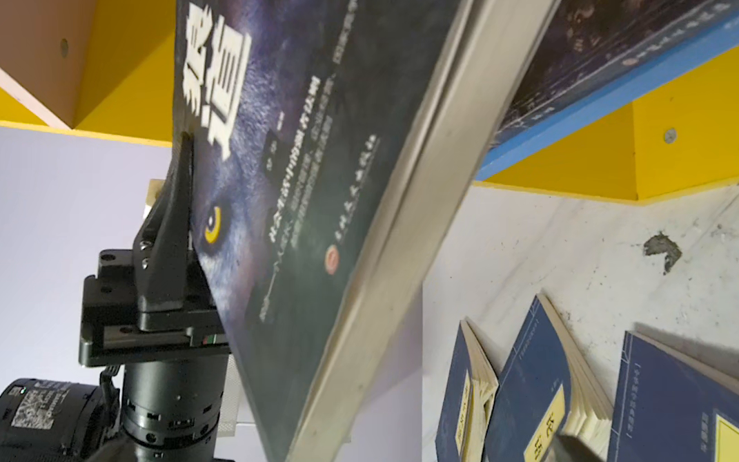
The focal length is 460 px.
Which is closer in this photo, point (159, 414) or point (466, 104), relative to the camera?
point (466, 104)

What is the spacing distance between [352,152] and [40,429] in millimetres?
253

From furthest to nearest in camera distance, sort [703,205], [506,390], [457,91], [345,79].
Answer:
[506,390]
[703,205]
[345,79]
[457,91]

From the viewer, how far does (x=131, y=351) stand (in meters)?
0.222

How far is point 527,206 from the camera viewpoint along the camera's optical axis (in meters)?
0.526

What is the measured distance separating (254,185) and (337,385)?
0.070 m

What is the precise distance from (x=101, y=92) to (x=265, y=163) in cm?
19.2

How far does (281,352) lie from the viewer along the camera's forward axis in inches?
5.18

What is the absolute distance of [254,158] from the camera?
0.156 meters

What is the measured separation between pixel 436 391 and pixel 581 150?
489 mm

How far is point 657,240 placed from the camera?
348mm

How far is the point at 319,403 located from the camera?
0.389ft

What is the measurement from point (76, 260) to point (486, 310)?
0.666 m

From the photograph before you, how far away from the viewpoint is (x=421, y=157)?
3.70 inches

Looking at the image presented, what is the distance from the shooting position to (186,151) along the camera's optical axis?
0.223 metres

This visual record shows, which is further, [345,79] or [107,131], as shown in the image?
[107,131]

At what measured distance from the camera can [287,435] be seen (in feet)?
0.410

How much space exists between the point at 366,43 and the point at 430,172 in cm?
3.3

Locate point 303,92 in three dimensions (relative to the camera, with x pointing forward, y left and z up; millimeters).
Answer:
(128, 19, 37)

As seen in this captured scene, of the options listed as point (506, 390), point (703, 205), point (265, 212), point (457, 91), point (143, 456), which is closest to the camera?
point (457, 91)

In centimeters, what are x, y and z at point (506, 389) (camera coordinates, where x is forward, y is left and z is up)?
(51.8, -14.2, -15.5)

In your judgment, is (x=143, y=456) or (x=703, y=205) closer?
(x=143, y=456)

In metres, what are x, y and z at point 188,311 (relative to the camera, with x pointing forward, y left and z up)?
(0.224, 0.089, -0.036)
